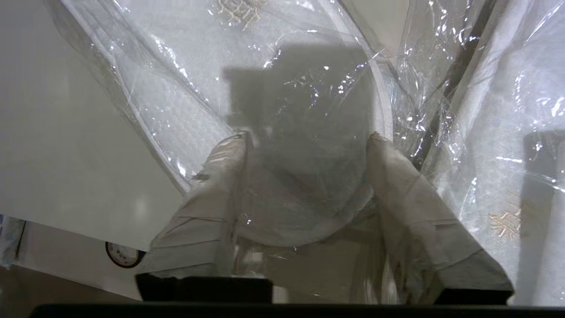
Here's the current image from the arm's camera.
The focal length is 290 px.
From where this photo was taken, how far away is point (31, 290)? 0.47 metres
